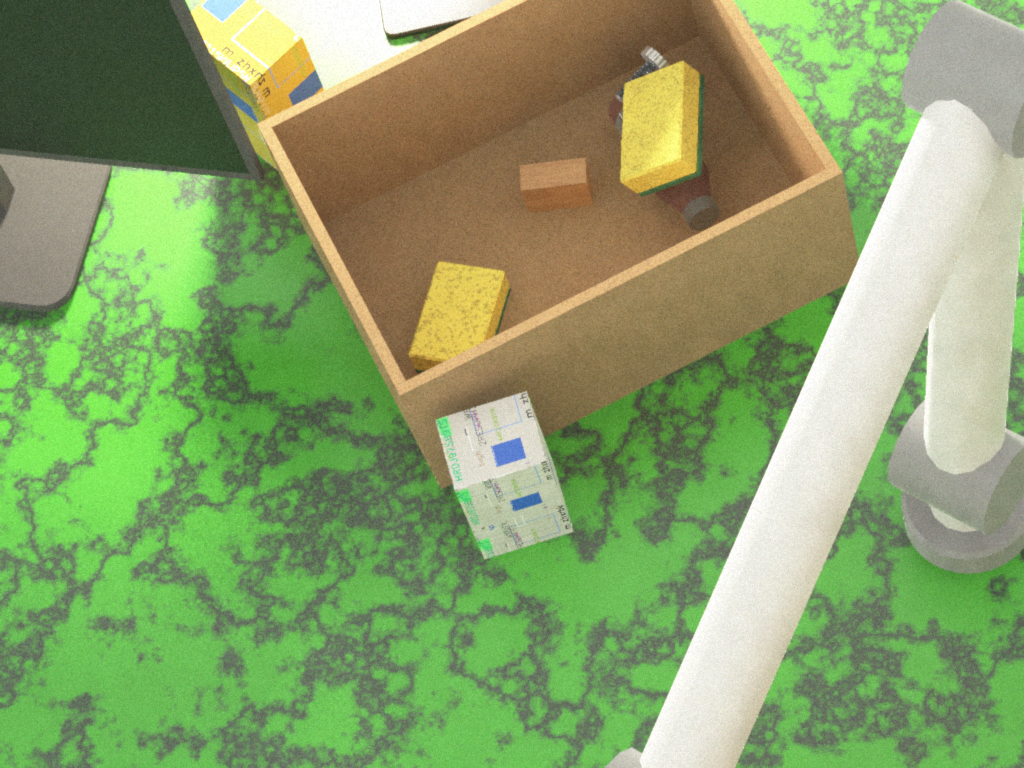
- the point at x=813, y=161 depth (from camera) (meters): 2.89
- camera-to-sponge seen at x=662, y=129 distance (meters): 2.98
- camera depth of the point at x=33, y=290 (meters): 3.12
